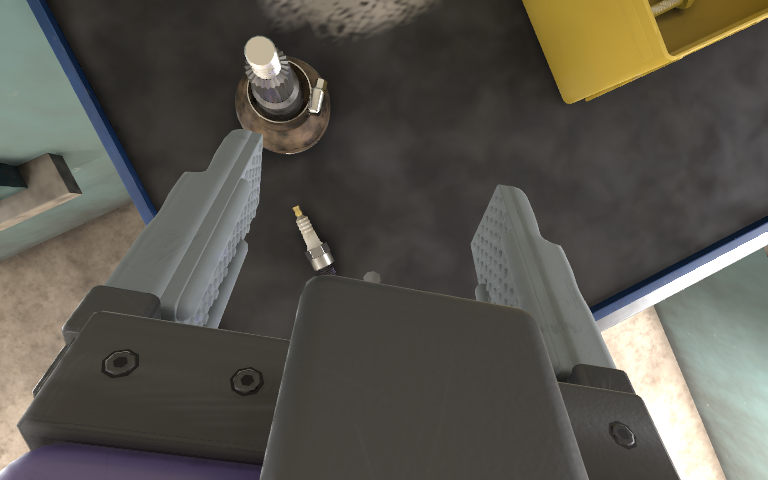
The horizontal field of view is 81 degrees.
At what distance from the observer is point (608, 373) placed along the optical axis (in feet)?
0.312

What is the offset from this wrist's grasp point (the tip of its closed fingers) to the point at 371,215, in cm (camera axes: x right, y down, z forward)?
(-0.8, -0.4, 22.1)

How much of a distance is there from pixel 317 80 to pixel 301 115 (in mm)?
26

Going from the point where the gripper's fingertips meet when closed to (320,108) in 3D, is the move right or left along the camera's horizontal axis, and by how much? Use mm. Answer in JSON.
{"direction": "left", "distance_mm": 40}

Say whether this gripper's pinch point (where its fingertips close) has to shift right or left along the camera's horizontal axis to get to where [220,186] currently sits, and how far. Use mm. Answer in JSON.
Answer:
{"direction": "left", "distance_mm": 39}

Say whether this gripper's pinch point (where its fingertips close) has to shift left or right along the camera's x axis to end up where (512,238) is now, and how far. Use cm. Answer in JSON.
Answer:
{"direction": "right", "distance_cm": 4.0}

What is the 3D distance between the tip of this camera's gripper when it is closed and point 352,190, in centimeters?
22.1

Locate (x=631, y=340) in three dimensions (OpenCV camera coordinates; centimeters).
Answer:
(80.1, 32.5, 145.5)

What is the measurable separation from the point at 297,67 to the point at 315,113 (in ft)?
0.109

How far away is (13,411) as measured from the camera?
49.42 inches

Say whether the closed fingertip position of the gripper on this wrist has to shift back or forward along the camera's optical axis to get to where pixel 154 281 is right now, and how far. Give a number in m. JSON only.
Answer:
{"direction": "back", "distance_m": 0.070}

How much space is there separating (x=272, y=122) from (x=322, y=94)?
1.51 inches

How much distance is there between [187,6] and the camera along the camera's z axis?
13.92 inches

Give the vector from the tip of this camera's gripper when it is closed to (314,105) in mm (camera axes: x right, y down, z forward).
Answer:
(-43, -73, 142)

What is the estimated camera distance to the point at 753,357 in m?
1.148

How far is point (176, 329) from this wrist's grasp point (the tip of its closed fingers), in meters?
0.097

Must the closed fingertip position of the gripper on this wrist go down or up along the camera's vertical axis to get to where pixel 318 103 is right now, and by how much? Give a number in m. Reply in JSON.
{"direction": "up", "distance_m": 0.074}

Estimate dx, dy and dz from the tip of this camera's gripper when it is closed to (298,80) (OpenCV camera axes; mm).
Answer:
(-55, -92, 149)

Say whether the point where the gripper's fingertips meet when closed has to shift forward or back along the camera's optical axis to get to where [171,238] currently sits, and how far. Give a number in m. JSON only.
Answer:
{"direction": "back", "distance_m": 0.060}

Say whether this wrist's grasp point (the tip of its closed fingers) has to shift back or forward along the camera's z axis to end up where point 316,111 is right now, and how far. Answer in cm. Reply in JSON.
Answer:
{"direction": "forward", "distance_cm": 14.2}
